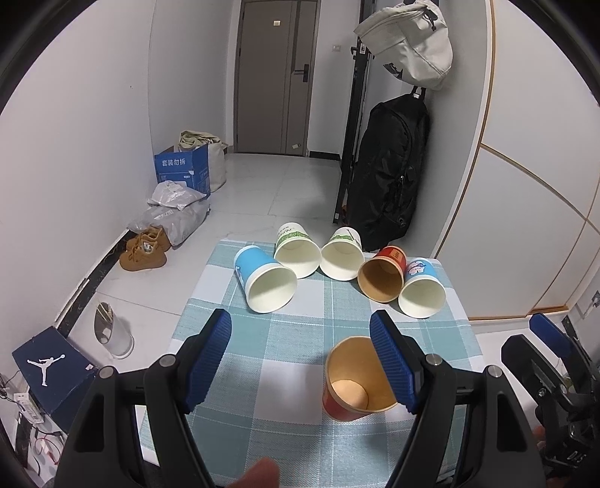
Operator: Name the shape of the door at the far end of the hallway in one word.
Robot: Rectangular
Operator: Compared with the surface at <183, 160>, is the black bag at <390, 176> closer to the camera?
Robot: yes
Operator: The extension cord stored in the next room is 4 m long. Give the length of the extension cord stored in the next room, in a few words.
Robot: 4 m long
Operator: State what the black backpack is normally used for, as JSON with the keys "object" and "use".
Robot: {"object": "black backpack", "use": "carrying belongings on the back"}
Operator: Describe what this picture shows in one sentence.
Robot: Several paper cups lie on a checked tablecloth in front of a gripper, with a hallway behind holding bags, boxes, shoes and a closed door.
